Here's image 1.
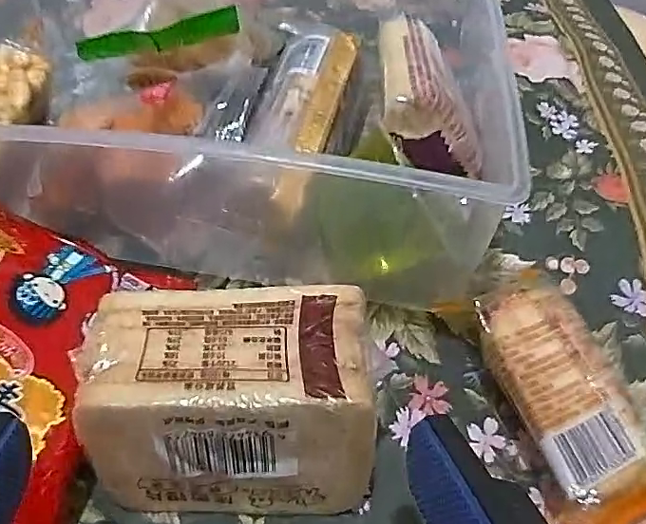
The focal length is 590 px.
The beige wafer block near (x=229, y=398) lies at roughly 13 centimeters from the camera.
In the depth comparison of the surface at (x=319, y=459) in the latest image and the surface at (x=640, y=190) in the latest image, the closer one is the surface at (x=319, y=459) in the latest image.
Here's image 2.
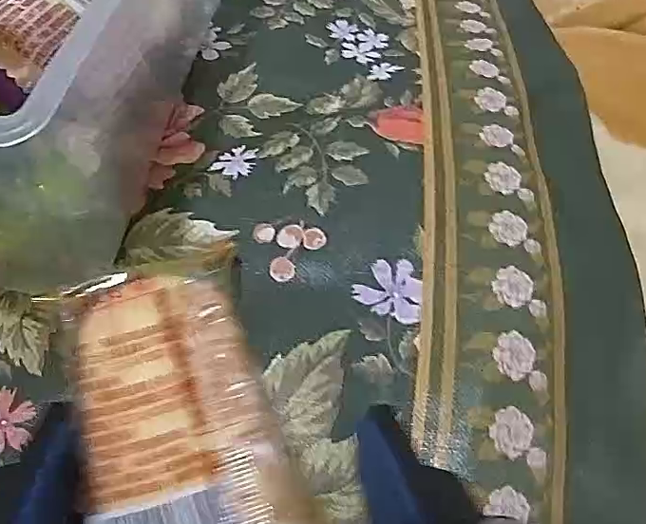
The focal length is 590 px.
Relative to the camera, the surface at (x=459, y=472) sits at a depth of 11 centimeters.
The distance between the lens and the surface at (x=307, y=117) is 18 centimeters.
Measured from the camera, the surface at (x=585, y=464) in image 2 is 12 centimeters away.
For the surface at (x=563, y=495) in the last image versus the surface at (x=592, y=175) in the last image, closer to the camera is the surface at (x=563, y=495) in the last image.
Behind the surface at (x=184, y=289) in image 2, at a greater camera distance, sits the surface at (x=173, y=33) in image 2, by 4 centimeters.
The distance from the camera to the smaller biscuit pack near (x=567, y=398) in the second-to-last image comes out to 16 centimeters.
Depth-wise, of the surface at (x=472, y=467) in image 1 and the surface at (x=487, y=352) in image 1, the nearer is the surface at (x=472, y=467) in image 1.
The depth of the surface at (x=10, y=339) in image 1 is 15 centimeters.
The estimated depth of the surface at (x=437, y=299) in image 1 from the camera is 20 centimeters.
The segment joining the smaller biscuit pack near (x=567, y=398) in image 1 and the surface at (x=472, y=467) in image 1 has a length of 8 centimeters.
